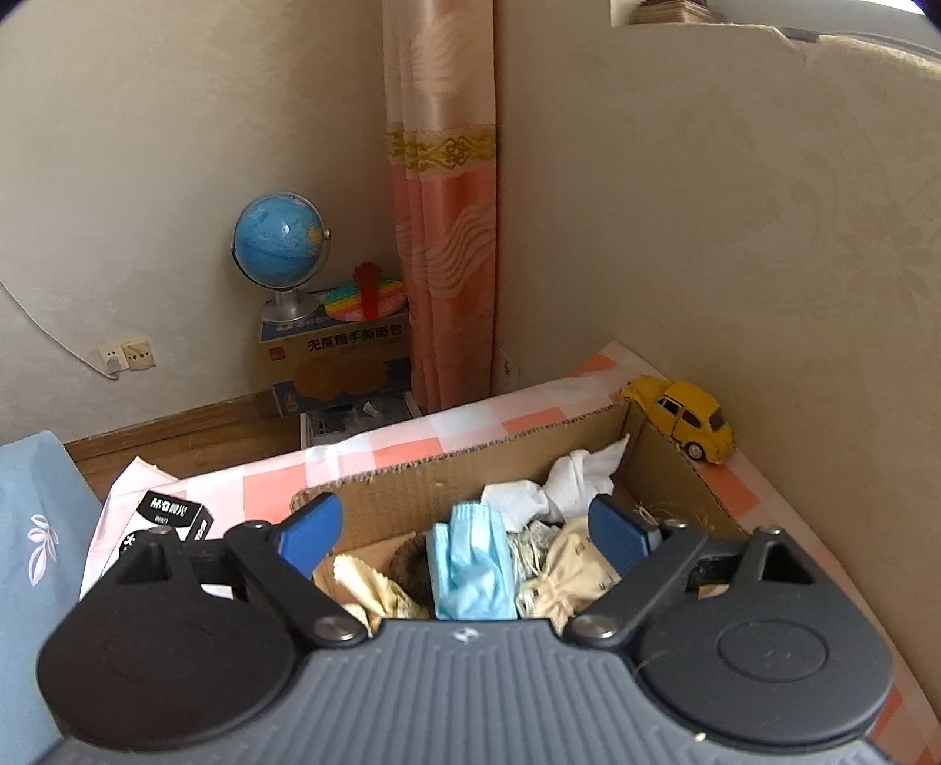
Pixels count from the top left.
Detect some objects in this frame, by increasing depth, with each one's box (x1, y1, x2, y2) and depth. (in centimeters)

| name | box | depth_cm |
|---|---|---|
| light blue cloth | [427, 503, 518, 620] | 20.3 |
| beige cloth | [333, 555, 429, 635] | 21.2 |
| beige cloth | [519, 517, 619, 633] | 22.7 |
| open cardboard box | [291, 402, 746, 574] | 25.3 |
| white cloth | [481, 436, 628, 533] | 26.9 |
| yellow toy car | [621, 375, 736, 463] | 33.4 |
| pink curtain | [383, 0, 496, 411] | 50.0 |
| blue globe | [232, 193, 329, 290] | 77.9 |
| brown cardboard box | [259, 305, 411, 416] | 91.7 |
| white power plug | [98, 343, 129, 375] | 91.9 |
| rainbow colored toy | [323, 264, 407, 321] | 95.7 |

